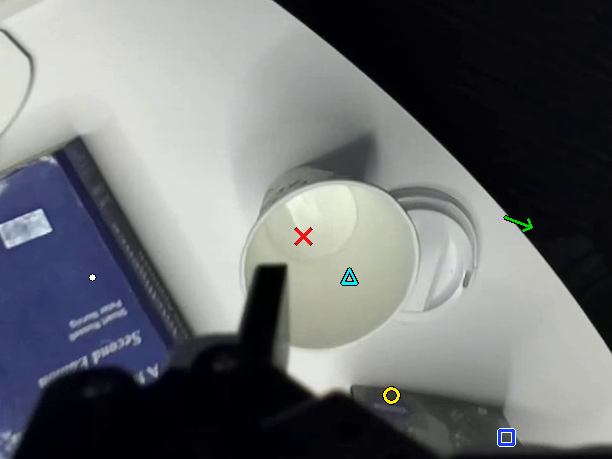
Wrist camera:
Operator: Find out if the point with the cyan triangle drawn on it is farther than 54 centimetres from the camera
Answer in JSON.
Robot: {"result": false}
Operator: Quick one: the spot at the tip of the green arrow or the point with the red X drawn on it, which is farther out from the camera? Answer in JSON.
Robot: {"result": "spot at the tip of the green arrow"}
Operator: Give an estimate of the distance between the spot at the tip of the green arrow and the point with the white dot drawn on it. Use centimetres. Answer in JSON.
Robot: {"result_cm": 103.7}
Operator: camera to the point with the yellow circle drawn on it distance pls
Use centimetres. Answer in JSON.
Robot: {"result_cm": 47.0}
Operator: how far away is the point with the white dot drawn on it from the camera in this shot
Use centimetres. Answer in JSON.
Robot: {"result_cm": 40.0}
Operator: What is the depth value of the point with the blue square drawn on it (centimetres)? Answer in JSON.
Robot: {"result_cm": 45.5}
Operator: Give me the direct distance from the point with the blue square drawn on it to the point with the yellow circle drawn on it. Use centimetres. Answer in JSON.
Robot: {"result_cm": 7.7}
